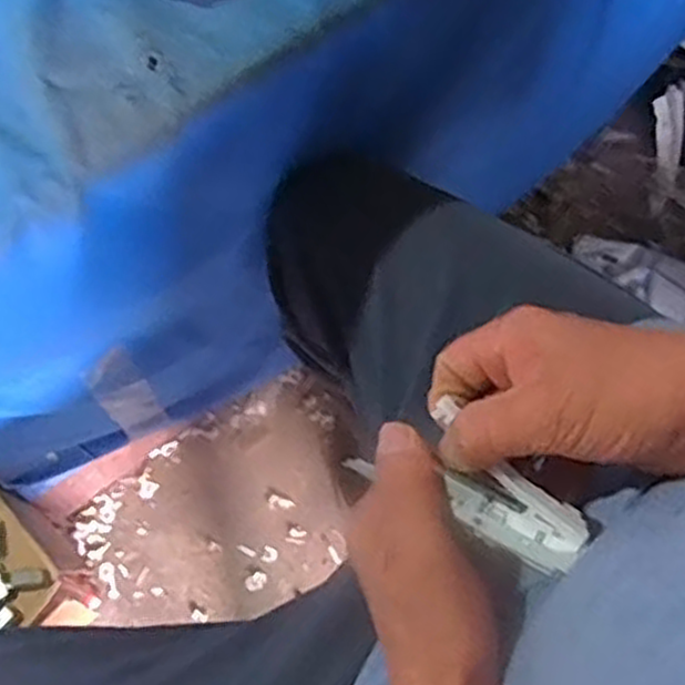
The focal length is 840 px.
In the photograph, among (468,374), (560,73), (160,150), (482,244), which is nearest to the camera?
(468,374)

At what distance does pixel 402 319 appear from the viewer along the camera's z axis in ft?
1.771

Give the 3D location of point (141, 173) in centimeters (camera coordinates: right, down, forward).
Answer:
(-10.6, -8.9, 43.2)

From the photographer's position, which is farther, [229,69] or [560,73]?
[560,73]

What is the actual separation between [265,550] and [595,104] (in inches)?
22.94

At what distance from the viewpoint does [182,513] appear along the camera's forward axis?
0.980 m

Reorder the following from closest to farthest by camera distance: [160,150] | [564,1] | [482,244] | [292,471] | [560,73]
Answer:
[160,150], [482,244], [564,1], [560,73], [292,471]

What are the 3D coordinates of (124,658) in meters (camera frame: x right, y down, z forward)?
(-0.121, 0.174, 0.468)

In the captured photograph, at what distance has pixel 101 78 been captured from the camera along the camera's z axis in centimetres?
42.3

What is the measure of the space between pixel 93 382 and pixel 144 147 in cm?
28.3

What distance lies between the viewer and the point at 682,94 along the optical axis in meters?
1.031

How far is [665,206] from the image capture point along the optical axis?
1068mm

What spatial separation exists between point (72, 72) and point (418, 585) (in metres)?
0.303

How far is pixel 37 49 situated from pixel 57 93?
33 millimetres

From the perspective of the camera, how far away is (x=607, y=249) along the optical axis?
108.6 cm

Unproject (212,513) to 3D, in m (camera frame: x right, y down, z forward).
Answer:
(-0.152, 0.198, 0.982)

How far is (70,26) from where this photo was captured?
1.426 ft

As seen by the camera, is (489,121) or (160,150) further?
(489,121)

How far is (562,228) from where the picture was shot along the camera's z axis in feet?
3.685

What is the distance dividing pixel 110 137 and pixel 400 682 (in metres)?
0.285

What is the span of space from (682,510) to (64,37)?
37.0 cm

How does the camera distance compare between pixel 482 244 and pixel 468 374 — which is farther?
pixel 482 244

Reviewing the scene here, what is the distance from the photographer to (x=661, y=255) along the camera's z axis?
107.6cm
